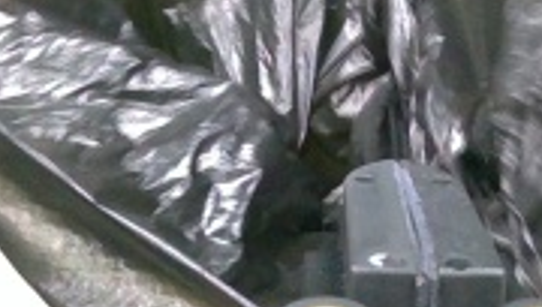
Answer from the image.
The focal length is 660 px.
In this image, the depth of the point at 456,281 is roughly 7.6 cm.
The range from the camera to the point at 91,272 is 14.2 cm.
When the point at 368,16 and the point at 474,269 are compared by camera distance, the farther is the point at 368,16.
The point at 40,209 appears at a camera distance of 14.9 cm.
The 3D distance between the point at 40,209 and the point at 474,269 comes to 10.4 cm.
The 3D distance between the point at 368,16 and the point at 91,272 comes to 12.4 cm.
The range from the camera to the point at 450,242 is 8.3 cm.
